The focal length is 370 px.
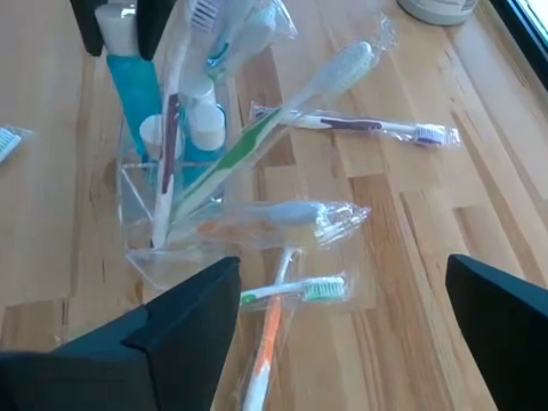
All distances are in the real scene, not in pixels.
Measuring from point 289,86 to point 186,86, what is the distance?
0.529 ft

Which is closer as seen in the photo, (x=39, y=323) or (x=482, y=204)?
(x=39, y=323)

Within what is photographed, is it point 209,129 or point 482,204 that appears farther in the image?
point 482,204

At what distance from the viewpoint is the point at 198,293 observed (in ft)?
0.263

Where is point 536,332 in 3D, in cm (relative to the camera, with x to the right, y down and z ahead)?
(5.0, 2.4, 6.5)

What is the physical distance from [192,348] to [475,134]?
38.1 centimetres

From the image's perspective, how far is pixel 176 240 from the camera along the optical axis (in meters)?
0.288

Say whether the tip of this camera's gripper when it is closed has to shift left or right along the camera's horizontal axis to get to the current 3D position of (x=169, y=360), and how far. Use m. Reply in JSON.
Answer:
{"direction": "left", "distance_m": 0.041}

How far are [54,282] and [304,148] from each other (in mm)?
223

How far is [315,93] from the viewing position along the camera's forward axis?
0.184 meters

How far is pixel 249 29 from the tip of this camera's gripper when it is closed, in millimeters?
145

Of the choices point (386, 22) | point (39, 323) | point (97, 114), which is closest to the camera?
point (39, 323)

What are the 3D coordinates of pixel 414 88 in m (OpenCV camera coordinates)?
(0.155, -0.129, 0.390)

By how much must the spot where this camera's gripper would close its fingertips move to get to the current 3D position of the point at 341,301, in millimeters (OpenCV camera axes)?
(29, 55, 170)

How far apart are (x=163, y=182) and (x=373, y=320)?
0.179 m

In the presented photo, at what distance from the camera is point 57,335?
0.261 m

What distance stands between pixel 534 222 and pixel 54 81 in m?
0.467

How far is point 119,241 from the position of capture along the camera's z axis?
29.5 centimetres

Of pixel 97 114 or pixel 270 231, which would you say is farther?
pixel 97 114

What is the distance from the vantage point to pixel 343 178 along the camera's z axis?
1.085 ft

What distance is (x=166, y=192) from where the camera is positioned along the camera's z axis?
0.235 metres

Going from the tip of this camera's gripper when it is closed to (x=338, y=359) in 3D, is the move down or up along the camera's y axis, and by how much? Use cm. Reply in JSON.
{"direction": "down", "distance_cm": 9.1}

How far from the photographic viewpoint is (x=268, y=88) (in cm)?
37.6

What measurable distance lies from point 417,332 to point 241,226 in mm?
160

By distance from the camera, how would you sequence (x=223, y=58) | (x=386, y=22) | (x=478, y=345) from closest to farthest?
1. (x=478, y=345)
2. (x=223, y=58)
3. (x=386, y=22)

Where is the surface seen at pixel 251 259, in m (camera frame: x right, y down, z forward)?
(-0.016, 0.042, 0.291)

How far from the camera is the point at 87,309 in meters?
0.270
